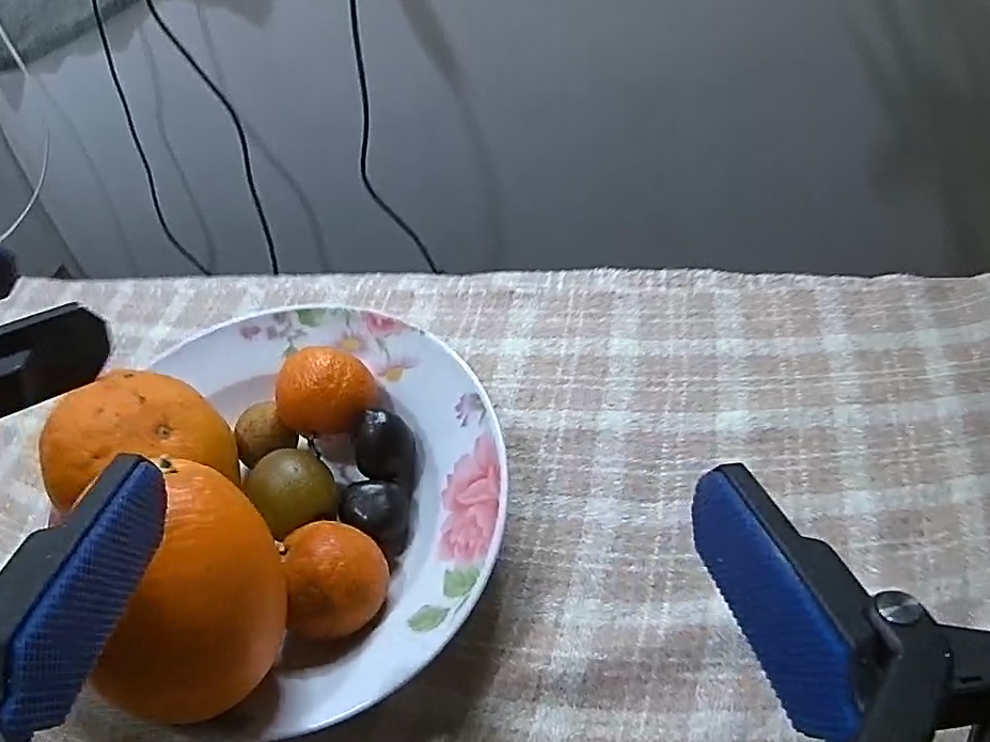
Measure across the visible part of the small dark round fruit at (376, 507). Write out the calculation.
True size ~ 2.5 cm
Endpoints: (349, 486), (409, 533)
Size in the image = sqrt((409 - 349)**2 + (533 - 486)**2) = 76 px
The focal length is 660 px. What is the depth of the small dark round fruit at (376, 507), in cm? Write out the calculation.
Depth = focal length * true size / size in the image = 660 * 2.5 / 76 = 21.7 cm
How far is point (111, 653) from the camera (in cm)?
12.8
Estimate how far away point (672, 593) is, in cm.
18.4
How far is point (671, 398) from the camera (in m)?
0.243
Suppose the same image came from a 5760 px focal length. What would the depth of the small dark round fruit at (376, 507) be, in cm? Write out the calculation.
Depth = focal length * true size / size in the image = 5760 * 2.5 / 76 = 189.5 cm
